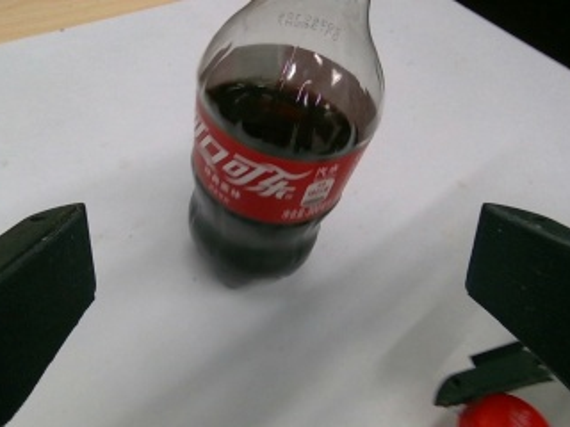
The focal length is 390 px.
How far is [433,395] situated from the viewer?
18.3cm

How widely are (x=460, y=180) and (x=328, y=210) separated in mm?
161

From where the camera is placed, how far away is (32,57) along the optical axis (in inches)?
9.94

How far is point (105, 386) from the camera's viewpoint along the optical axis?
0.499 ft

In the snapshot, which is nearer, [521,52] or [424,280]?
[424,280]

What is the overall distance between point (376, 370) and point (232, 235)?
9.5 centimetres

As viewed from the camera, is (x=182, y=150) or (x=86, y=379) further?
(x=182, y=150)

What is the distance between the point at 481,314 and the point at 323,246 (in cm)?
9.1

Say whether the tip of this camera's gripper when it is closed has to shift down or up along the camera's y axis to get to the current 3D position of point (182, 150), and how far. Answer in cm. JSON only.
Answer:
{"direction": "up", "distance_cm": 4.6}

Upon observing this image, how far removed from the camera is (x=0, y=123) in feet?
0.71

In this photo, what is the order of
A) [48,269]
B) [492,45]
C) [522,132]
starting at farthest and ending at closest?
[492,45] → [522,132] → [48,269]

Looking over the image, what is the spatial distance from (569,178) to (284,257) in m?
0.25

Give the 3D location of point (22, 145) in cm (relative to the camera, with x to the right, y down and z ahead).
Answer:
(-15.1, -3.9, 21.0)

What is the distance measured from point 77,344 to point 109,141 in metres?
0.12

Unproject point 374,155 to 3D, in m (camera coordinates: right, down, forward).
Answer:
(0.060, -0.039, 0.268)

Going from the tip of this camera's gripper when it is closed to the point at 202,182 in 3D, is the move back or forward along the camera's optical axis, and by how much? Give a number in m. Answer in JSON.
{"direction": "forward", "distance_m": 0.024}

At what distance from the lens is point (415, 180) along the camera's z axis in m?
0.26

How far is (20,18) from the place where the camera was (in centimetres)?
30.1

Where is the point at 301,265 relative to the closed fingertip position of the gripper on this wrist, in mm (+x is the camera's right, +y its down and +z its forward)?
(8, 20, 92)

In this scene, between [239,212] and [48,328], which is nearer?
[48,328]

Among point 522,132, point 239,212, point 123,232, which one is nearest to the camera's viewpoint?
point 239,212

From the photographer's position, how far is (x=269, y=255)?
163 millimetres

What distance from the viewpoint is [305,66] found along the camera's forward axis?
11.2cm

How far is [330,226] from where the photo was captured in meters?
0.23

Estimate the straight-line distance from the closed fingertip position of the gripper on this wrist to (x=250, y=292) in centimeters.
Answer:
8.5

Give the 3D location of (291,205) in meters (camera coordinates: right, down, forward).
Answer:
(0.002, -0.003, 0.130)

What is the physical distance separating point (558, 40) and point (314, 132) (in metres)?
0.48
